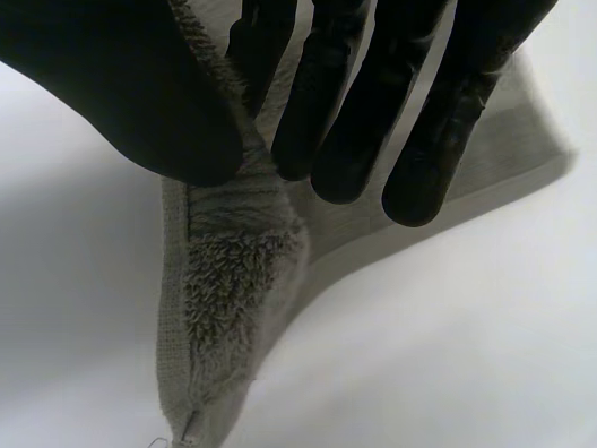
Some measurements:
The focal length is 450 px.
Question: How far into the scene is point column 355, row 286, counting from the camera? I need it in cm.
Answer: The range from the camera to point column 355, row 286 is 32.2 cm.

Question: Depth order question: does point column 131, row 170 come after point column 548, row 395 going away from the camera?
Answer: No

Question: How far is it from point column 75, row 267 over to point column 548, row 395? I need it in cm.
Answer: A straight line from point column 75, row 267 to point column 548, row 395 would be 36.6 cm long.

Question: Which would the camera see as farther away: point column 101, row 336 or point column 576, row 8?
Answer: In this photo, of point column 101, row 336 and point column 576, row 8, the more distant one is point column 576, row 8.

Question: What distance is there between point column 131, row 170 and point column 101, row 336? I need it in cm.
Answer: The distance of point column 131, row 170 from point column 101, row 336 is about 11.1 cm.

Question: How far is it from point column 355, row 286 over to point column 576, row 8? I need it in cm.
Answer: A straight line from point column 355, row 286 to point column 576, row 8 would be 36.6 cm long.

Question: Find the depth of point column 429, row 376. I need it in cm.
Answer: Point column 429, row 376 sits 33.4 cm from the camera.

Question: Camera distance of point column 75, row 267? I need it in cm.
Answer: Looking through the camera, point column 75, row 267 is about 28.0 cm away.

